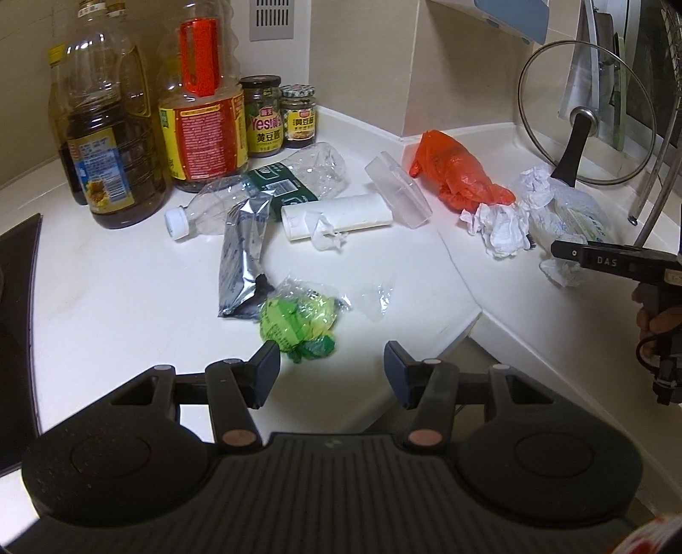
Along the camera's viewing axis, pixel column 466, row 101 is 17.8 inches out.
Pixel column 455, row 209 has a depth from the camera of 15.3 inches.
From the lens, pixel column 471, row 87 is about 17.2 inches away.
From the lens, pixel column 199, row 206 is about 12.5 inches away.
The estimated depth of pixel column 437, row 405 from the camera is 2.9 inches.
Looking through the camera, pixel column 301, row 33 is about 17.1 inches away.
Seen from the camera, pixel column 324, row 192 lies at a depth of 14.9 inches.
